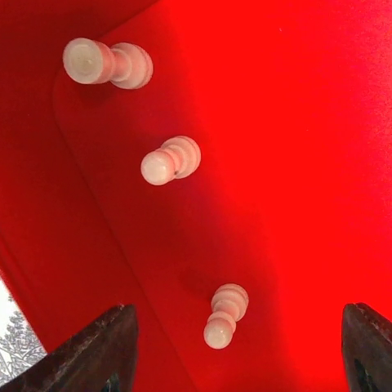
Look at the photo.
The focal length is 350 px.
I want to touch the red tray located at column 374, row 205. How should I move, in my own frame? Answer in meters. Digits only. Count right and up and forward as positive. Answer: +0.050, +0.013, +0.045
